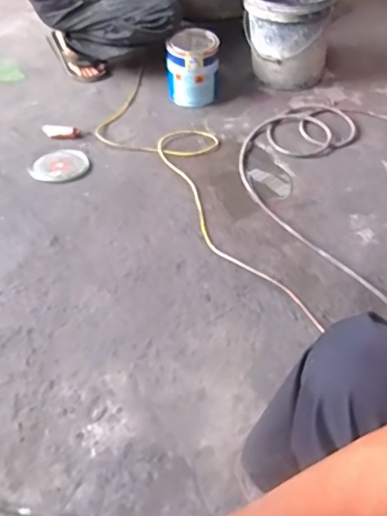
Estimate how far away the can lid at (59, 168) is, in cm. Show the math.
Endpoints: (29, 174), (88, 158)
True span ≈ 17.0 cm
Span in the image = √((88 - 29)² + (174 - 158)²) = 61 px
Focal length ≈ 510 px
Depth = focal length · true span / span in the image = 510 · 17.0 / 61 = 142.1 cm
